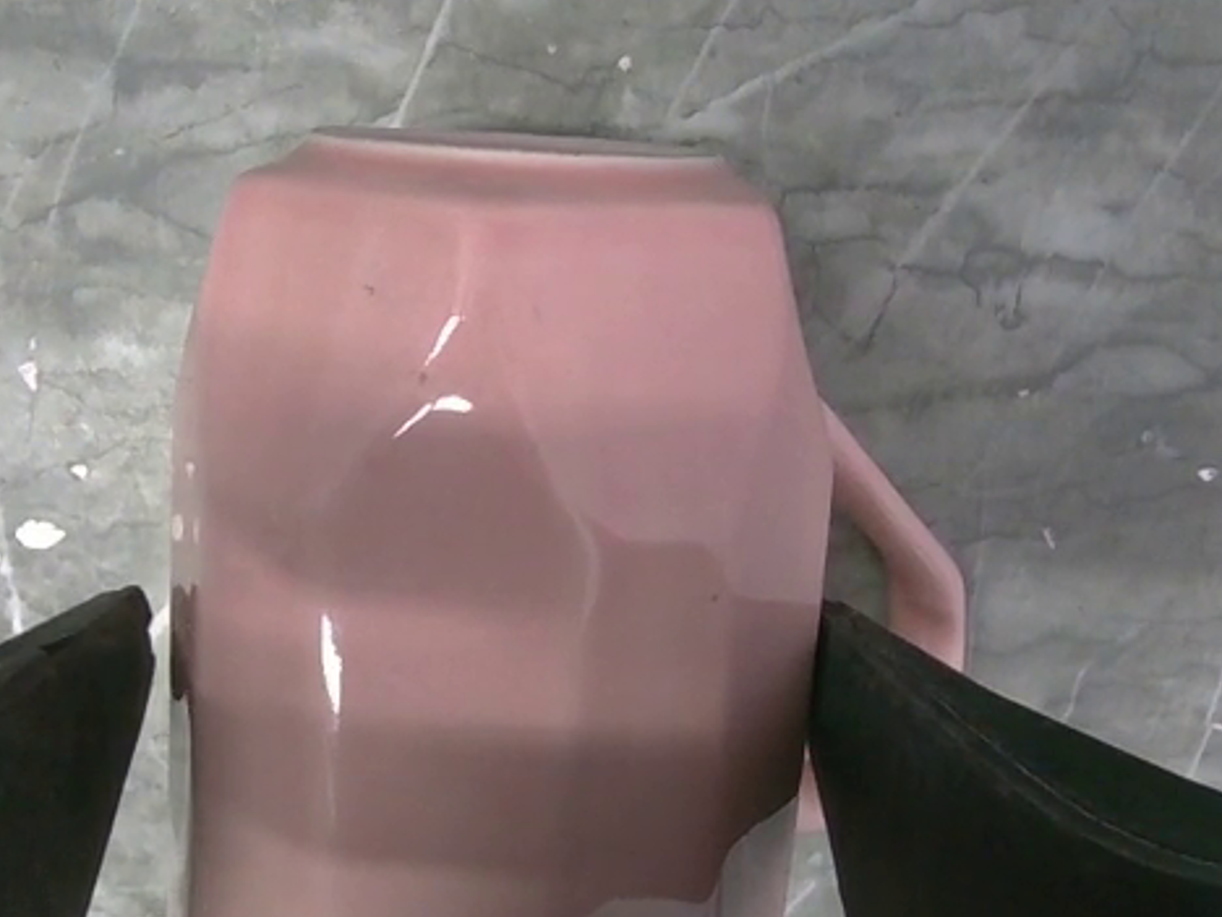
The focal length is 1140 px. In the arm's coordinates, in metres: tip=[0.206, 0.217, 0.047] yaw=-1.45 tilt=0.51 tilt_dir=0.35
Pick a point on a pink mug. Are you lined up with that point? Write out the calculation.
Pink mug: pixel (518, 458)
Where the gripper would land: (467, 620)
Gap right in the picture ≈ 0.010 m
Gap up in the picture ≈ 0.035 m
Picture right, in the arm's axes = (cos(yaw), sin(yaw)) = (cos(-1.45), sin(-1.45)) = (0.121, -0.993)
Picture up, in the arm's axes = (-sin(yaw), cos(yaw)) = (0.993, 0.121)
Move = gap right × picture right + gap up × picture up = 0.010 × (0.121, -0.993) + 0.035 × (0.993, 0.121) = (0.036, -0.006) m
New position = tip + move = (0.206, 0.217) + (0.036, -0.006) = (0.242, 0.211) m
Length of the move = √(0.036² + (-0.006)²) = 0.036 m
Lined up (within 0.02 m)? 0.036 ≥ 0.02, so no
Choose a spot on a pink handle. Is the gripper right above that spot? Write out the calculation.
Pink handle: pixel (917, 563)
Where the gripper would land: (467, 620)
Gap right in the picture ≈ 0.066 m
Gap up in the picture ≈ -0.007 m (measured in the arm's xy plane; from this camera angle, the point appears above the landing spot)
Picture right, in the arm's axes = (cos(yaw), sin(yaw)) = (cos(-1.45), sin(-1.45)) = (0.121, -0.993)
Picture up, in the arm's axes = (-sin(yaw), cos(yaw)) = (0.993, 0.121)
Move = gap right × picture right + gap up × picture up = 0.066 × (0.121, -0.993) + (-0.007) × (0.993, 0.121) = (0.001, -0.066) m
New position = tip + move = (0.206, 0.217) + (0.001, -0.066) = (0.207, 0.151) m
Length of the move = √(0.001² + (-0.066)²) = 0.066 m
Lined up (within 0.02 m)? 0.066 ≥ 0.02, so no
